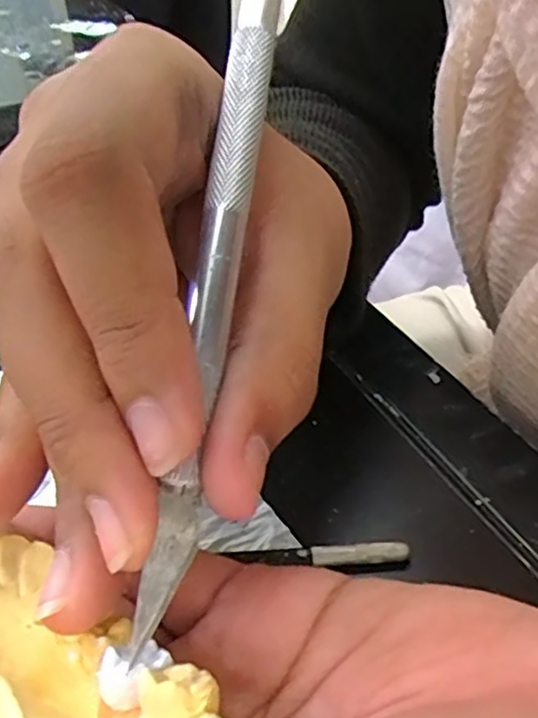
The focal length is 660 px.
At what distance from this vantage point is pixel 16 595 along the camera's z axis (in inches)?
4.15

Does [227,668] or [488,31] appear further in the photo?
[488,31]

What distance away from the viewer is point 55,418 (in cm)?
9.5

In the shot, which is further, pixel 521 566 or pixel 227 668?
pixel 521 566

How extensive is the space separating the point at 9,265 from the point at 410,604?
0.09m

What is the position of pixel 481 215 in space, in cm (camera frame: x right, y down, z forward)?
(7.5, -5.0, 23.6)

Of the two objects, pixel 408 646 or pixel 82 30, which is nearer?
pixel 408 646

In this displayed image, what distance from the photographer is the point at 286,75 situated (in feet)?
1.01

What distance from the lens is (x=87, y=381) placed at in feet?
0.31

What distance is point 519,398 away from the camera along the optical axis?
0.758 feet

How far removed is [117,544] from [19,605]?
27mm

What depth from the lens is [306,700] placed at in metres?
0.10

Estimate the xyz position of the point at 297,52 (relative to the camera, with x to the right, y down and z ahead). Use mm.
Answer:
(13, -139, 306)

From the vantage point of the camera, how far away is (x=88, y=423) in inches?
3.69

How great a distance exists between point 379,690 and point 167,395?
0.06m

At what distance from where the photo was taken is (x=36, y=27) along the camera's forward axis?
585 mm

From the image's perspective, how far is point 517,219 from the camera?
0.21m

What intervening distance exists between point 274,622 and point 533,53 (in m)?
0.12

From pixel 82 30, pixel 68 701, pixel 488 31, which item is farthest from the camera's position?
pixel 82 30

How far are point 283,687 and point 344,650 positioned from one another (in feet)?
0.04

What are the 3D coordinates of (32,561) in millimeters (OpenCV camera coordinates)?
(-41, 35, 110)

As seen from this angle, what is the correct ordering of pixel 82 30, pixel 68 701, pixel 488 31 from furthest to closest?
pixel 82 30 → pixel 488 31 → pixel 68 701
